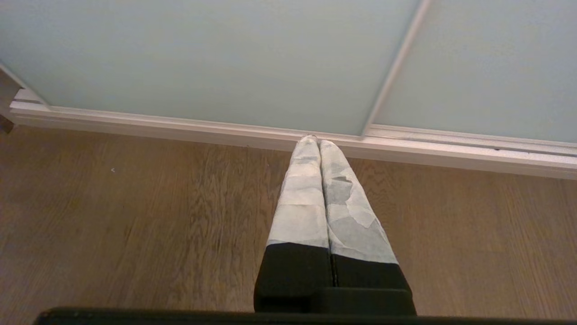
Please tell me the depth of the cream bottom rail at (180, 129) as seen from the camera. Measure in centimeters.

74.3 centimeters

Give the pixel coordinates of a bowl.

No bowl in view

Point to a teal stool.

Not in frame

